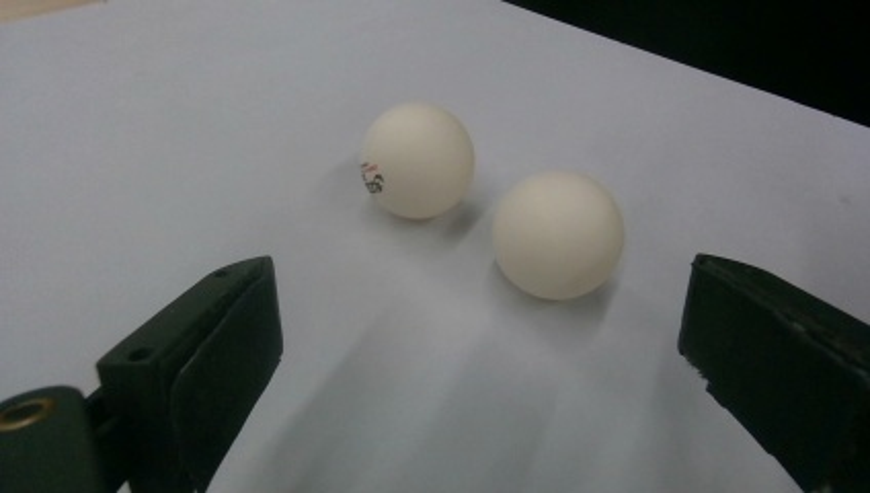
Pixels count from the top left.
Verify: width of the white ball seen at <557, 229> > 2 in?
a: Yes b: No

b

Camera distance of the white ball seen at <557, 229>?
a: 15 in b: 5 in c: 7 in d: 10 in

b

